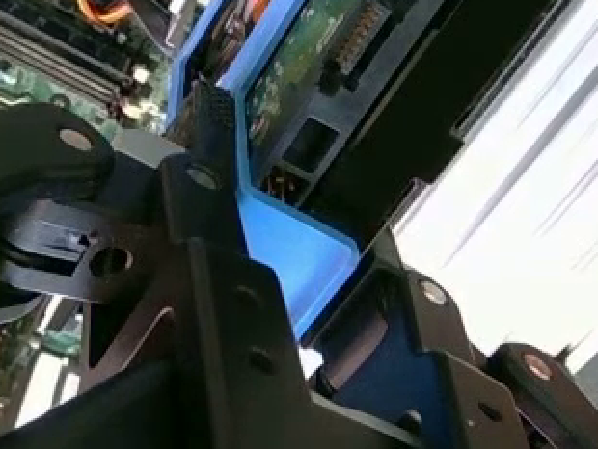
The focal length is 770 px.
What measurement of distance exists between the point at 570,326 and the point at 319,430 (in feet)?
1.624

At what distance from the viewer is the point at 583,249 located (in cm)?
50.4

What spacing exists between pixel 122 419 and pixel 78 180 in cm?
4.0

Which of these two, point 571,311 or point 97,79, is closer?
point 97,79

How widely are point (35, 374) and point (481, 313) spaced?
0.294 metres

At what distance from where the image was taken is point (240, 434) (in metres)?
0.070

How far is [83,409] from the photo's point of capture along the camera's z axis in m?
0.071

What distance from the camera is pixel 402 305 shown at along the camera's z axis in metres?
0.121

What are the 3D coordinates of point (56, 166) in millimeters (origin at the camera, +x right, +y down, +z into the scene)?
(-32, -8, 98)

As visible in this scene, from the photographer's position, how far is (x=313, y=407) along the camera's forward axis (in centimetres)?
8.0

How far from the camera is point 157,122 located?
41.4 centimetres

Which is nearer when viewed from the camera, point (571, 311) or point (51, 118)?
point (51, 118)

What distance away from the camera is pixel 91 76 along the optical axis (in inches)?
15.39

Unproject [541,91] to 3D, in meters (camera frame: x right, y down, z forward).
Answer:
(0.135, -0.075, 0.445)

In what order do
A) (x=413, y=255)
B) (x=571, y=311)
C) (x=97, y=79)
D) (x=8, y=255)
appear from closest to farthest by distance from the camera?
(x=8, y=255) < (x=97, y=79) < (x=413, y=255) < (x=571, y=311)

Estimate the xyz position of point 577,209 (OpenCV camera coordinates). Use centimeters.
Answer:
(17.0, -1.0, 48.8)

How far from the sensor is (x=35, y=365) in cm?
47.7

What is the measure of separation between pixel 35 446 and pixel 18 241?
45mm

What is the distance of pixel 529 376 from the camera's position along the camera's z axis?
0.384ft

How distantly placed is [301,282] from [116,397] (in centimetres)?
6.6

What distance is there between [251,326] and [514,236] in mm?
433

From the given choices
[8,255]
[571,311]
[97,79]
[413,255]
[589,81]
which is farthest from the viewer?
[571,311]

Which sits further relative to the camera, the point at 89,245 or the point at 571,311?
the point at 571,311
